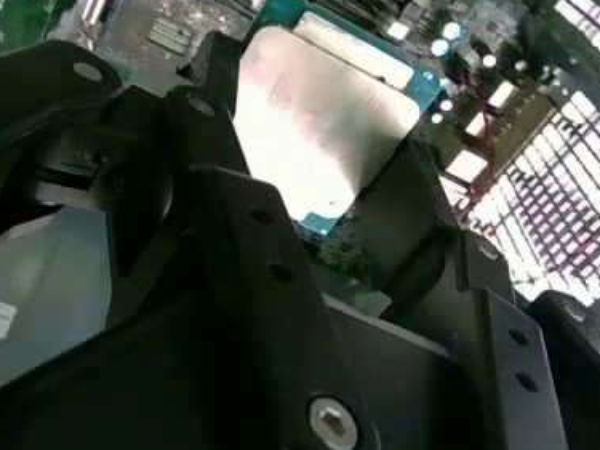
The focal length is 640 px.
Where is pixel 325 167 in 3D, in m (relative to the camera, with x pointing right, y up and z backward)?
(0.006, 0.015, -0.159)

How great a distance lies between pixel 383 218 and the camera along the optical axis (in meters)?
0.152

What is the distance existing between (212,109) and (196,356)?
0.052m

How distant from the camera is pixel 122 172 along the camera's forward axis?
108mm

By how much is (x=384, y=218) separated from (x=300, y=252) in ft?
0.223

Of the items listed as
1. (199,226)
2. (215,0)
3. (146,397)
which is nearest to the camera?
(146,397)

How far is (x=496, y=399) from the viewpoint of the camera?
0.084 metres

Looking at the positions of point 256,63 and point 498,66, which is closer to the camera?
point 256,63

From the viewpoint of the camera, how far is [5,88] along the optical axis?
0.090 m

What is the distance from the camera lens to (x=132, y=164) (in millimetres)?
108

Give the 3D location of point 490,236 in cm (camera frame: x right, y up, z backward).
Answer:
(8.7, -0.5, -29.6)

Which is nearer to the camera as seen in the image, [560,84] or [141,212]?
[141,212]

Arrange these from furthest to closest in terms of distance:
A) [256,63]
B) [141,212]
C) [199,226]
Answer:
[256,63] → [141,212] → [199,226]

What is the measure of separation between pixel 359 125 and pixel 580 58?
148 millimetres

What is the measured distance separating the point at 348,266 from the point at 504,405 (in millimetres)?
307

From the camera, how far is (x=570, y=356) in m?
0.113

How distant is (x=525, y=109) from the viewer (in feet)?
0.992

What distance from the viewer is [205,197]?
0.291 feet

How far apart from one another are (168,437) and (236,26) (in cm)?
24.9

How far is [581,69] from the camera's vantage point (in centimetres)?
27.4

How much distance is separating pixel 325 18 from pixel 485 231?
0.189 metres

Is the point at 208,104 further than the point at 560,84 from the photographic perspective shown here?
No

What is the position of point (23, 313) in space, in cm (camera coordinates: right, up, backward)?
(-11.3, -3.6, -25.6)
